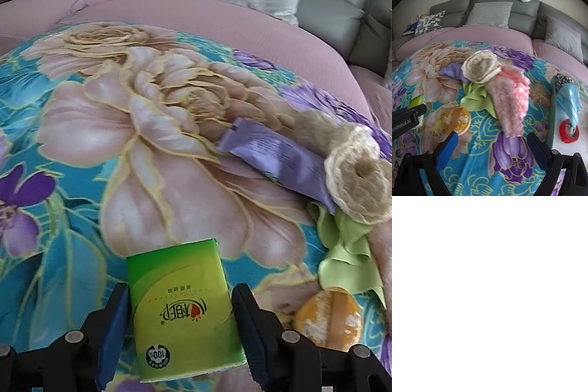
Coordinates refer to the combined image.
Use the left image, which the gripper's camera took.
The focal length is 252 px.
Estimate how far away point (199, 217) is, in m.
0.17
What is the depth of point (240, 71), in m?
0.27
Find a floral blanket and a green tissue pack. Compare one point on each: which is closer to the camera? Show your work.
Floral blanket: pixel (17, 189), depth ≈ 15.0 cm
Green tissue pack: pixel (182, 312), depth ≈ 10.5 cm
Depths: 10.5 < 15.0
Closer: green tissue pack
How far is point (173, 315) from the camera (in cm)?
10.5
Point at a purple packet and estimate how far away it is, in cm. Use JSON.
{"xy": [278, 156], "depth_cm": 16.9}
